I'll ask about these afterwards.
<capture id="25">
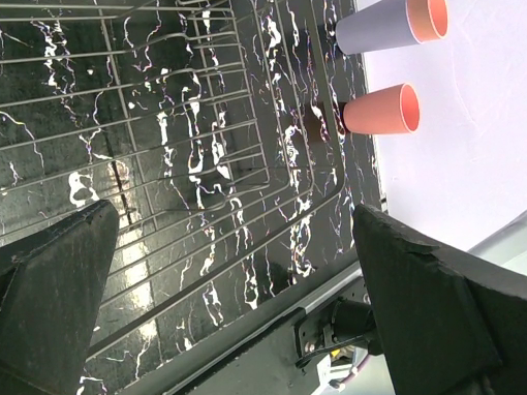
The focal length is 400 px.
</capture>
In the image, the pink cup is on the right.
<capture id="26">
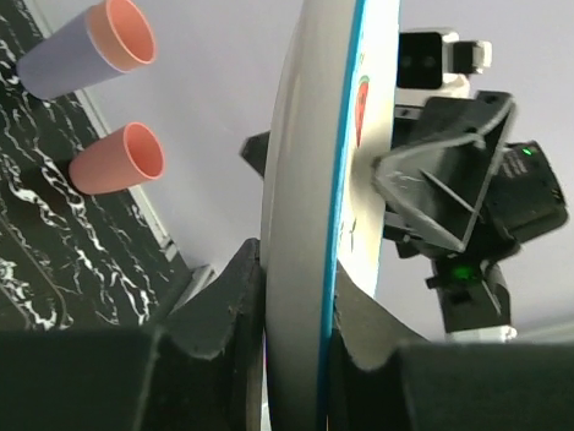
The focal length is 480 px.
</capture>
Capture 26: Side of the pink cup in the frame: left.
